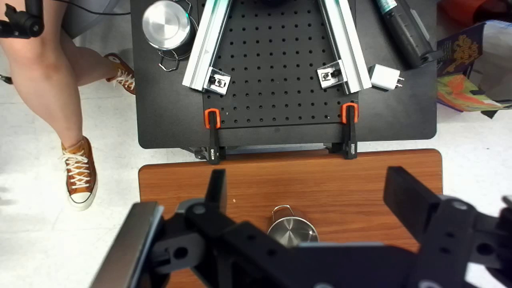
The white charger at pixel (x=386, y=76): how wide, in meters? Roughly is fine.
Approx. 0.06 meters.
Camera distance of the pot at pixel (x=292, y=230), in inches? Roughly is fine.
Approx. 22 inches.
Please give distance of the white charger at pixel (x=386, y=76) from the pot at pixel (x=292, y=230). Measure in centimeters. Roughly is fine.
Approx. 35 centimeters.
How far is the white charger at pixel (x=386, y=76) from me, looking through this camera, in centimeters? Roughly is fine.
Approx. 56 centimeters.
